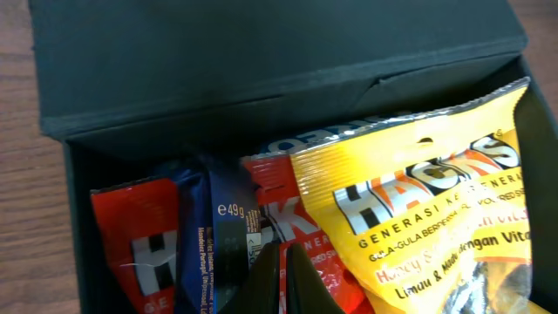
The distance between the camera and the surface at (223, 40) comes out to 10.8 cm.
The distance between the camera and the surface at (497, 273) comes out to 12.4 cm.
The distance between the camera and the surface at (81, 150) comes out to 9.7 cm.
